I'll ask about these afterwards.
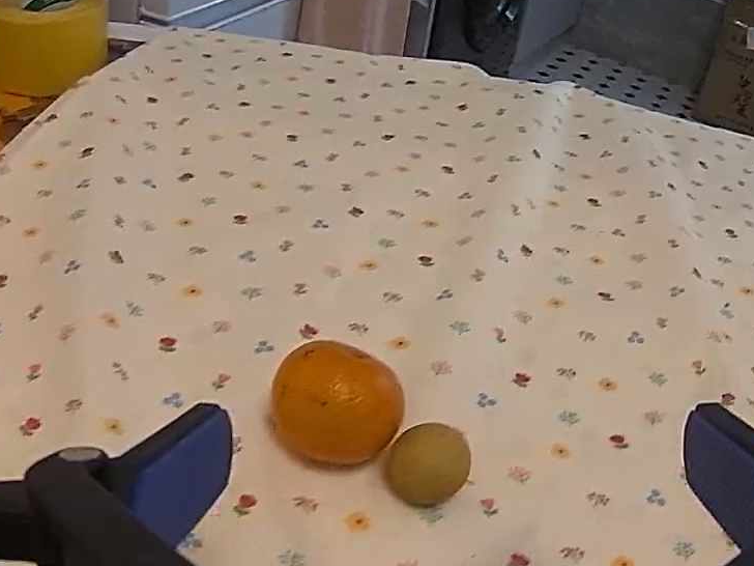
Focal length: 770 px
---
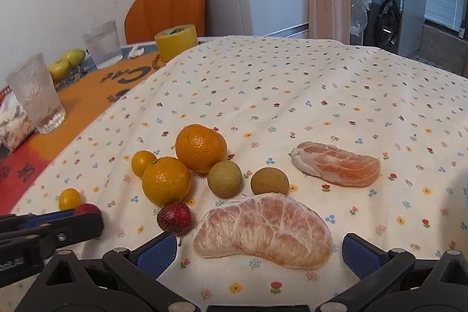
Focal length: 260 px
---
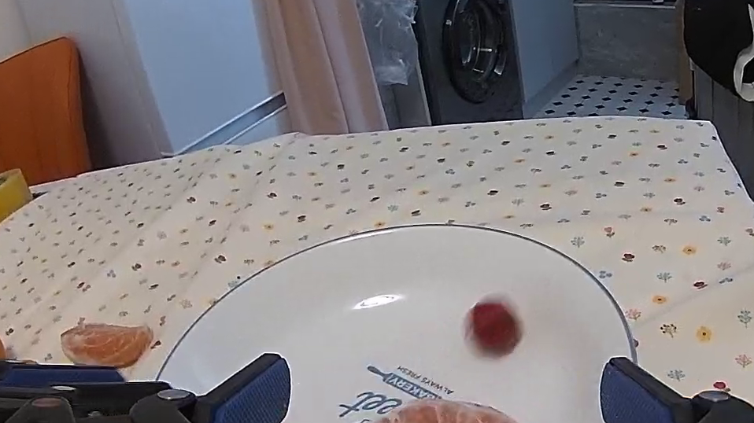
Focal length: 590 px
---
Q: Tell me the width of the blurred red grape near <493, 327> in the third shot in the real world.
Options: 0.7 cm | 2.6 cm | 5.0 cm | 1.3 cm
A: 2.6 cm
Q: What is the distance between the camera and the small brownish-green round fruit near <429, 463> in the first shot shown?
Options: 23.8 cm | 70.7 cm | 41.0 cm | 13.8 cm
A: 23.8 cm
